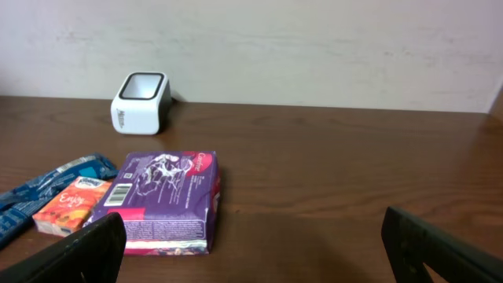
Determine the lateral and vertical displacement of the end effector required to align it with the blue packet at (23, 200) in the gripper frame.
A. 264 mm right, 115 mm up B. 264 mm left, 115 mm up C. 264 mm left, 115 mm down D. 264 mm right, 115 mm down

C

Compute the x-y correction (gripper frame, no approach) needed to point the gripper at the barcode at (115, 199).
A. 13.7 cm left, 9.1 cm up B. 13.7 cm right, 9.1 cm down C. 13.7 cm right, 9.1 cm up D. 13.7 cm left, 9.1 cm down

D

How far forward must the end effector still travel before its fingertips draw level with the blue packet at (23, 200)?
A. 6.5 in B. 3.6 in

A

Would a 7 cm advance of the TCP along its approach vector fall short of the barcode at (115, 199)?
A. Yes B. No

A

